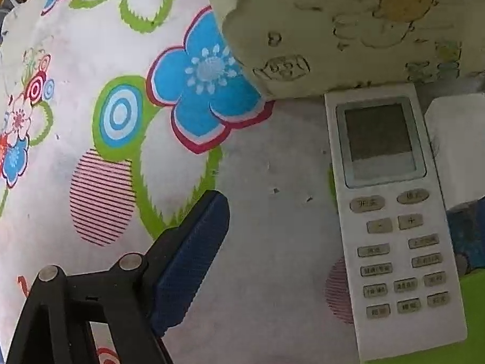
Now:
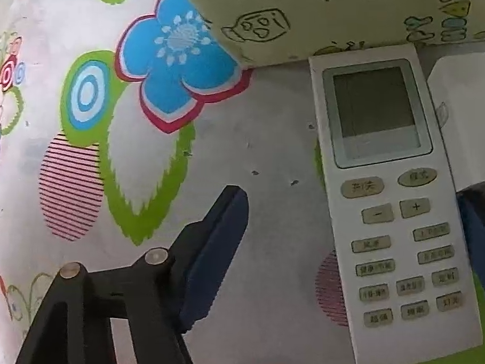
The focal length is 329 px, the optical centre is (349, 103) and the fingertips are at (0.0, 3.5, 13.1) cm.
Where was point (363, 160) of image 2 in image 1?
[369, 181]
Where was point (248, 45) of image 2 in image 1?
[273, 83]
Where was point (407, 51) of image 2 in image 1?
[408, 90]
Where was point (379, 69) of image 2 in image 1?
[383, 105]
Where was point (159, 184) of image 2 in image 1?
[189, 198]
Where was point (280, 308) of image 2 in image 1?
[294, 307]
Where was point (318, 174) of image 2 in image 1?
[330, 192]
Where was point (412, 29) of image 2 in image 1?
[412, 71]
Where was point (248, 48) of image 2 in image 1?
[273, 85]
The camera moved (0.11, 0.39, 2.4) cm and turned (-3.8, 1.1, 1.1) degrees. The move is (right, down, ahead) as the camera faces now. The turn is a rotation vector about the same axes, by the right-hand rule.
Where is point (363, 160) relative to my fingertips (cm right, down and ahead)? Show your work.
Same point in image 1: (369, 181)
Lens distortion: small
Corrected for the turn = (369, 181) rotated by (3.8, -1.1, -1.1) degrees = (364, 158)
Parallax in y = 158 − 160 = -2 px, too small to triangulate
Depth ≈ 11.2 cm
Right of the camera = (x − centre x) × depth / focal length = (363 − 349) × 11.2 / 329 = 0.5 cm
Down from the camera = (y − centre y) × depth / focal length = (160 − 103) × 11.2 / 329 = 1.9 cm
Offset = (right, down, depth) − fingertips = (0.5, 1.9, 11.2) − (0.0, 3.5, 13.1) = (0.5, -1.6, -1.9) cm
If I closed now, would that point be between the fingertips? no
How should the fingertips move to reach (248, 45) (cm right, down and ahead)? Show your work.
Same point in image 1: (273, 83)
Lens distortion: too large to triangulate
Depth ≈ 11.8 cm
Right of the camera ≈ -3.8 cm
Down from the camera ≈ -2.2 cm
Offset = (right, down, depth) − fingertips = (-3.8, -2.2, 11.8) − (0.0, 3.5, 13.1) = (-3.8, -5.7, -1.3) cm
If I closed now, would that point be between the fingertips? no
